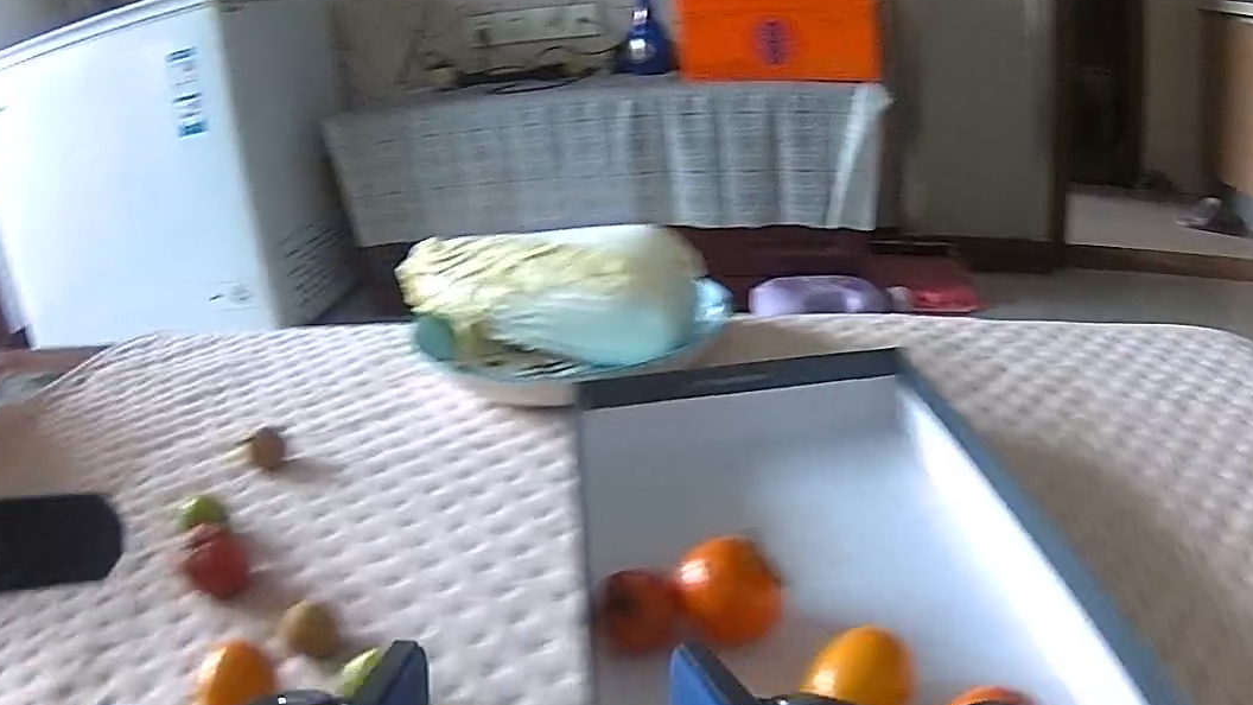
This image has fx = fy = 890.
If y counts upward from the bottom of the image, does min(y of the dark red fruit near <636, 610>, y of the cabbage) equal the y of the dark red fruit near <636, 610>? Yes
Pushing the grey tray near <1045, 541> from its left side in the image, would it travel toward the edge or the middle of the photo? The edge
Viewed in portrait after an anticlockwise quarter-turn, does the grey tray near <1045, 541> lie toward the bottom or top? Top
